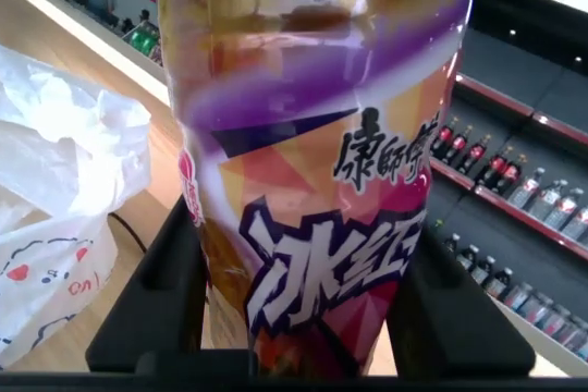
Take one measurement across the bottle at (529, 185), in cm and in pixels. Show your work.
Actual size ≈ 20.3 cm
Endpoints: (513, 204), (544, 170)
Apparent size = √((544 − 513)² + (204 − 170)²) = 46 px
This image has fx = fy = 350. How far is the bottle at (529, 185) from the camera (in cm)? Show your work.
Depth = focal length × actual size / apparent size = 350 × 20.3 / 46 = 154.5 cm
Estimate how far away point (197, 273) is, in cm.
8.7
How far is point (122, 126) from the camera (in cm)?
28.4
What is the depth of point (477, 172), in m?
1.70
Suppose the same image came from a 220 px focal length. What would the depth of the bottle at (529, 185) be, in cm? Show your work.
Depth = focal length × actual size / apparent size = 220 × 20.3 / 46 = 97.1 cm
